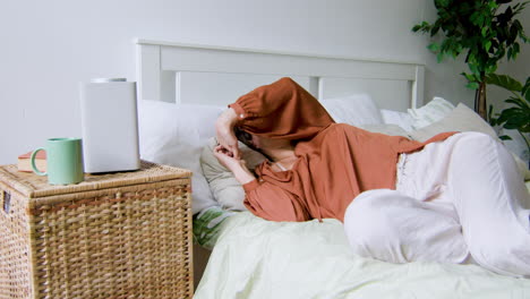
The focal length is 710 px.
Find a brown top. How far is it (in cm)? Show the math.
Position in the image: (316, 153)
Opposite edges: (239, 124), (393, 180)
Size in pixels = sqrt((393 - 239)^2 + (180 - 124)^2) = 164 px
Real size ≈ 54.3 cm
Distance = focal length * real size / size in pixels = 710 * 54.3 / 164 = 235.1 cm
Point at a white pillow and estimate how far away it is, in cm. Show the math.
Position in the image: (178, 141)
Opposite edges: (157, 101), (212, 205)
Size in pixels = sqrt((212 - 157)^2 + (205 - 101)^2) = 118 px
Real size ≈ 40.3 cm
Distance = focal length * real size / size in pixels = 710 * 40.3 / 118 = 242.5 cm
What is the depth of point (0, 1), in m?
2.387
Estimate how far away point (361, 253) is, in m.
1.863
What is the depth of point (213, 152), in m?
2.482
